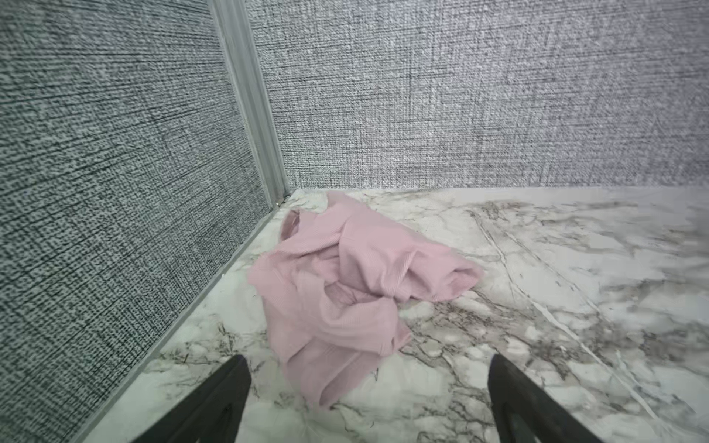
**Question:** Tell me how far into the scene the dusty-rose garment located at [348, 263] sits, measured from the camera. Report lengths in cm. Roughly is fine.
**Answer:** 24 cm.

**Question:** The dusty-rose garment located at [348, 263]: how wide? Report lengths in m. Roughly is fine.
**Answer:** 0.17 m.

